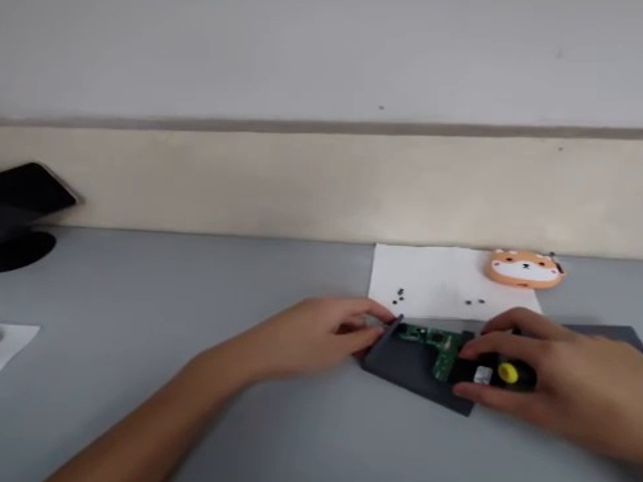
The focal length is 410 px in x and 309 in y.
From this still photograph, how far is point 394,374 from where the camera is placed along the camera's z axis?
34.7 centimetres

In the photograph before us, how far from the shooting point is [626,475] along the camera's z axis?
26.2 centimetres

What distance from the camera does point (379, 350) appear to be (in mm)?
359

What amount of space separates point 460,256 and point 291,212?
0.20 m

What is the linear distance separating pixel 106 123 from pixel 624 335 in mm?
537

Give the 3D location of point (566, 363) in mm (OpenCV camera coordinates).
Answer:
(146, 96, 241)

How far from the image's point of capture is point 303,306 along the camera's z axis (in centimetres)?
32.3

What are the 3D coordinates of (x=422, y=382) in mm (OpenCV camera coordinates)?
(83, 153, 337)

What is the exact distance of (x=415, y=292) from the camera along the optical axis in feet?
1.37

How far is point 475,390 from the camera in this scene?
29.2 centimetres

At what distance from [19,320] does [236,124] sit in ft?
1.12

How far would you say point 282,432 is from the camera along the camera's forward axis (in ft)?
1.10

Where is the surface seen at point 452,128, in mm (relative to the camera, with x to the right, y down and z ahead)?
(116, -131, 360)

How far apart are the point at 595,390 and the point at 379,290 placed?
0.22 m

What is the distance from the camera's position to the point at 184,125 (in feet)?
1.29

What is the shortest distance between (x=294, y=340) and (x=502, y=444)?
179mm

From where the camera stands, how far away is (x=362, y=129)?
0.38 m

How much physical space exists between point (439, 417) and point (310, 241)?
0.910 ft
